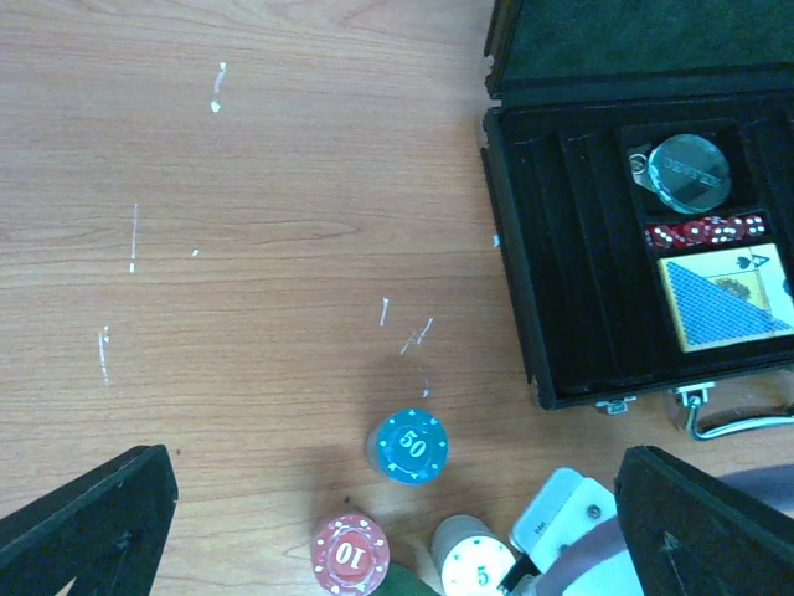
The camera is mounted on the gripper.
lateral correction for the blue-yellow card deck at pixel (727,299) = right
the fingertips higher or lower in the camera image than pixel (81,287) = lower
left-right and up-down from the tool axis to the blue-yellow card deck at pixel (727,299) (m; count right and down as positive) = 0.225, 0.065
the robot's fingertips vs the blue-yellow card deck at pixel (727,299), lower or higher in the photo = lower
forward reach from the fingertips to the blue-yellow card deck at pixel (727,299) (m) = 0.225
